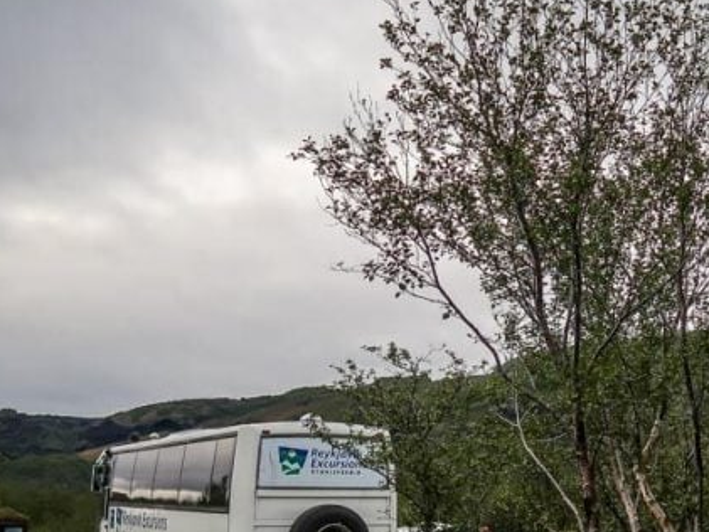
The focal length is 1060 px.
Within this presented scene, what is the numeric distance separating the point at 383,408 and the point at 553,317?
2360 millimetres

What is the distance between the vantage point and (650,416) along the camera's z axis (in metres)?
6.12

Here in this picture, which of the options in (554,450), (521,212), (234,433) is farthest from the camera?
(234,433)

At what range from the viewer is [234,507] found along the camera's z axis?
15.0m

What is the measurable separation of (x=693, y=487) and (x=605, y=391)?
106 cm

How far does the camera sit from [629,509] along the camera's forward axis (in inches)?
202

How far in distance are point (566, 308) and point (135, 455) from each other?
1541cm

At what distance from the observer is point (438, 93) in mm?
6010

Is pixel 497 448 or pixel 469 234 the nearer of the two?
pixel 469 234

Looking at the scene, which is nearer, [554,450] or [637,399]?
[637,399]

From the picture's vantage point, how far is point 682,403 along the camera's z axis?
6.19 meters

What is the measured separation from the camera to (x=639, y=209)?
5913 mm

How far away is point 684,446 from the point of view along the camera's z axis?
20.8ft

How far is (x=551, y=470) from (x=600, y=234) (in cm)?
208

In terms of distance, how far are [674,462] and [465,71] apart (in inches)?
110

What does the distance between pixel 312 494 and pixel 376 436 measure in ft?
22.6

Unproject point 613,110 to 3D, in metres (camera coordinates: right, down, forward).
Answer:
(1.46, -0.88, 5.87)

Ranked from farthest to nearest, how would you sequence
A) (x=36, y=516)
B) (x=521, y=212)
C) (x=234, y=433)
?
(x=36, y=516)
(x=234, y=433)
(x=521, y=212)

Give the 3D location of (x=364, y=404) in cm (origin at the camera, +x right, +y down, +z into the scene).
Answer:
(9, 109, 832)

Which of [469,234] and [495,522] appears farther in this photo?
[495,522]

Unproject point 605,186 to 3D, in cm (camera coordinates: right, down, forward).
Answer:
(142, -45, 588)

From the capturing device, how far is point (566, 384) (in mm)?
5555

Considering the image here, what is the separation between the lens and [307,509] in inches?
595
